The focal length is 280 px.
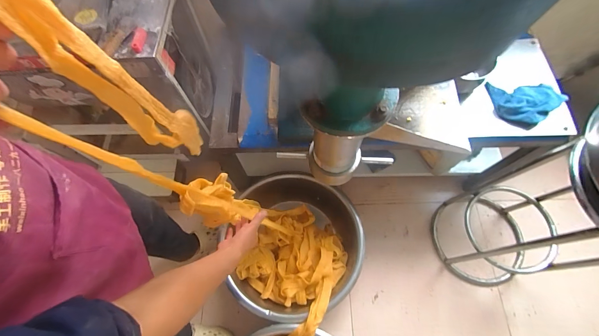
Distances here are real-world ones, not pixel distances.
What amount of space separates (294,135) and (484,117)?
0.573 meters

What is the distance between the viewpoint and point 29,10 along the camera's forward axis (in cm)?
17.5

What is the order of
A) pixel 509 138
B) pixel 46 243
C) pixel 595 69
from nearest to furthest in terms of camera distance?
pixel 46 243, pixel 509 138, pixel 595 69

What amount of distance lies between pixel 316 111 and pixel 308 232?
0.838 meters

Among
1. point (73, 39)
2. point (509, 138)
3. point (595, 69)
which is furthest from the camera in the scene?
point (595, 69)

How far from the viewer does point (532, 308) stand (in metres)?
1.099

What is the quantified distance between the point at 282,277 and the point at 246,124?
0.586 metres

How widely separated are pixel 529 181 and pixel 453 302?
21.41 inches

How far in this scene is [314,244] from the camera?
1121mm

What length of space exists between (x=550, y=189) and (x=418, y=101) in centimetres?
88.6

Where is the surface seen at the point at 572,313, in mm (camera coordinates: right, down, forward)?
(1009, 539, 1050)

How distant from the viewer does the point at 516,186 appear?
1.059 m

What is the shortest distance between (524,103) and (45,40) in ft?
3.367

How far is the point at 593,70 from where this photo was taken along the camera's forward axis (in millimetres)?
1248

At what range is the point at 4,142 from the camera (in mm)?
372

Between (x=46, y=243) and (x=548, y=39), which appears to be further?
(x=548, y=39)

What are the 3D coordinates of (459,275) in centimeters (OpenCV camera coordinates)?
(65.4, 44.1, 116.0)

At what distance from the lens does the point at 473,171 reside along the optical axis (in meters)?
1.204

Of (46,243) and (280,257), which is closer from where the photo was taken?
(46,243)

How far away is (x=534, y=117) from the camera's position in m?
0.808

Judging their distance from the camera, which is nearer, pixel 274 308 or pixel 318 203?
pixel 274 308

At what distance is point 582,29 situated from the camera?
100.5 centimetres

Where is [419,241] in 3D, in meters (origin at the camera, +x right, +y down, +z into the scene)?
(0.509, 0.315, 1.210)
